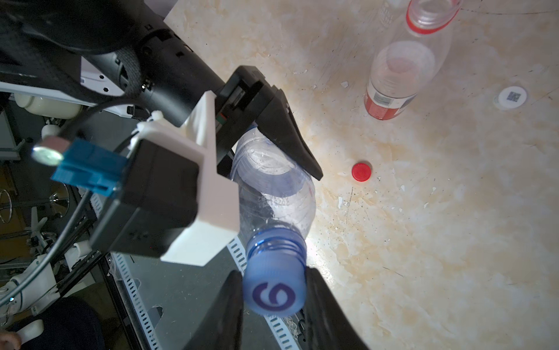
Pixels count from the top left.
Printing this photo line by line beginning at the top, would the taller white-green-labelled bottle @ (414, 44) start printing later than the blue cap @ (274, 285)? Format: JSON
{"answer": "no"}
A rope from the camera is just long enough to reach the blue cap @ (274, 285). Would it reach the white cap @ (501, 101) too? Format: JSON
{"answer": "no"}
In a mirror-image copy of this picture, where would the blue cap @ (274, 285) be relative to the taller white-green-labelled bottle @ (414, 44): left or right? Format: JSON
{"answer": "right"}
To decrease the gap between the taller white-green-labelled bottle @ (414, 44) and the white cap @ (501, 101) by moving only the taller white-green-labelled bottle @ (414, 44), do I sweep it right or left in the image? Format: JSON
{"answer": "right"}
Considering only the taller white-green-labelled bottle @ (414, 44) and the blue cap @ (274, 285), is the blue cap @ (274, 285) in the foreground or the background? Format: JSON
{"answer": "the foreground"}
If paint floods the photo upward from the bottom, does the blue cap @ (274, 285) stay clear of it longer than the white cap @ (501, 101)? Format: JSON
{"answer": "no"}
